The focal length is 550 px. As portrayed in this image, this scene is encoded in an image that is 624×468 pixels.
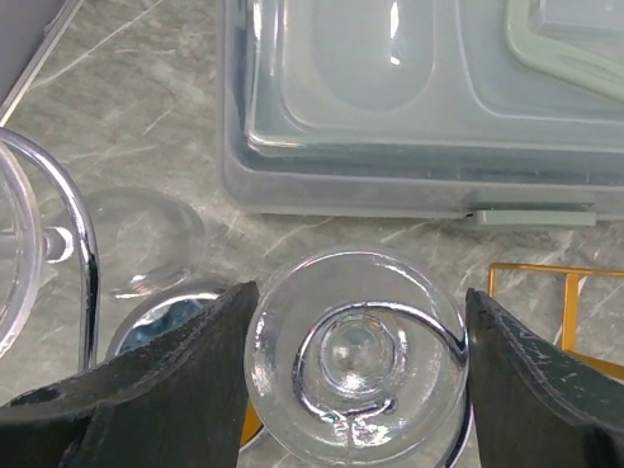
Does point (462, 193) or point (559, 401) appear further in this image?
point (462, 193)

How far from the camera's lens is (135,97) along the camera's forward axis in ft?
1.547

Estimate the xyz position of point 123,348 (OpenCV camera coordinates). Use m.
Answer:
(-0.144, 0.089, 0.447)

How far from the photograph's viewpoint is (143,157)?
1.543 feet

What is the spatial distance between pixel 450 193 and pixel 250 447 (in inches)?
11.10

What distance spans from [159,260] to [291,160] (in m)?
0.227

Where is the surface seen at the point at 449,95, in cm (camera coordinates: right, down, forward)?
(7.0, -7.0, 27.2)

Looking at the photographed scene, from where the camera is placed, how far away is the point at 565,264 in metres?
0.494

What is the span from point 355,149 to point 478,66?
7.8cm

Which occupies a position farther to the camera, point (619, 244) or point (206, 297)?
point (619, 244)

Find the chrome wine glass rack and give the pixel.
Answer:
(89, 269)

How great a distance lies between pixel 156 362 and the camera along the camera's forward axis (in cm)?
9.6

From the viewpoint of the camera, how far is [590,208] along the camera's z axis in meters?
0.363

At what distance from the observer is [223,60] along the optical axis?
28.5 centimetres

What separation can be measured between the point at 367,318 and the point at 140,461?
0.073 metres

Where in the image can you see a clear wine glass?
[355,358]

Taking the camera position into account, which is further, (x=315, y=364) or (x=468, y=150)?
(x=468, y=150)

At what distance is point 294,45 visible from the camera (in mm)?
263

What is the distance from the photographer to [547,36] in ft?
0.910
